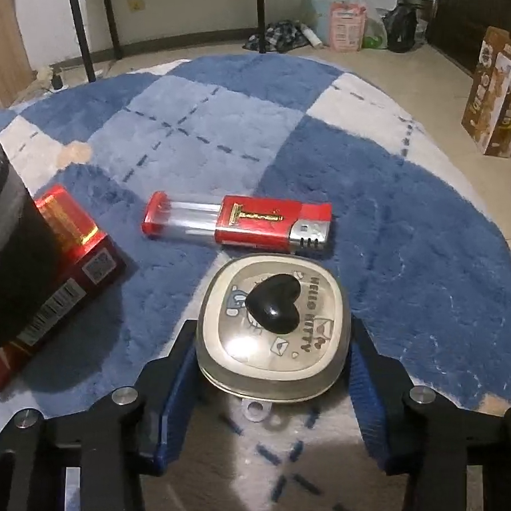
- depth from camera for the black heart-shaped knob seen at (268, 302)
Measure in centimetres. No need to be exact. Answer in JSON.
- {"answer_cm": 10}
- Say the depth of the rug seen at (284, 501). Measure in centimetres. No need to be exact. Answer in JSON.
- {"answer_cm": 9}
